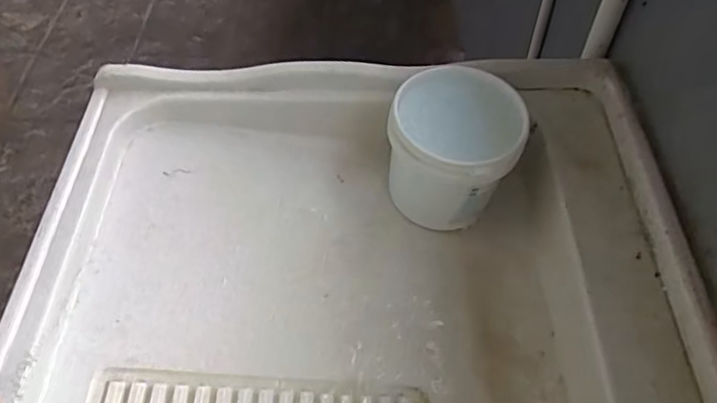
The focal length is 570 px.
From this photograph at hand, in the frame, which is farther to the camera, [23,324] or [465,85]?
[465,85]

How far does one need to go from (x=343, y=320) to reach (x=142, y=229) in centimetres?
21.7

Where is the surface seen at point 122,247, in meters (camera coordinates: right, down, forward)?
(-0.226, 0.044, 0.544)

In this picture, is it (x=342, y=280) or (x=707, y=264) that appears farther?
(x=342, y=280)

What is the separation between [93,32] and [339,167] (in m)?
1.638

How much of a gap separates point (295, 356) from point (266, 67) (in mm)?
308

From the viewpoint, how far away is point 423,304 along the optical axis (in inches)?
21.57

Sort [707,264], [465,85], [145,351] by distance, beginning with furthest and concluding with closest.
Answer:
[465,85] > [145,351] > [707,264]

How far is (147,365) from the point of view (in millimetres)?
480

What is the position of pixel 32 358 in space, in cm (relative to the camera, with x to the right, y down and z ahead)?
(-25.9, 12.5, 45.1)

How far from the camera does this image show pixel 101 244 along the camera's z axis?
541 mm

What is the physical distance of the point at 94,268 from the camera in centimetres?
52.5

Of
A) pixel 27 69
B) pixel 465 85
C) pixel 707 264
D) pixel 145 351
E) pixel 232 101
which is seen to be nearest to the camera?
pixel 707 264

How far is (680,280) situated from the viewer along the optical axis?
1.505 feet

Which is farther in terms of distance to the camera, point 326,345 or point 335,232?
point 335,232

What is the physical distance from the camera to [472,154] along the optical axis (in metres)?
0.503

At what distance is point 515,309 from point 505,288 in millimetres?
24

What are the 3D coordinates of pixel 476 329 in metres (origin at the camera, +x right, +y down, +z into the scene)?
(0.111, 0.121, 0.536)

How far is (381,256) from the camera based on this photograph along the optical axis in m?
0.572

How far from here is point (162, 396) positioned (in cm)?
46.9

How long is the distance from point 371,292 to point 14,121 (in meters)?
1.539

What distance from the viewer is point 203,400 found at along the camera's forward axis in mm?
470

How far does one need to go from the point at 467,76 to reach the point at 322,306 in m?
0.260
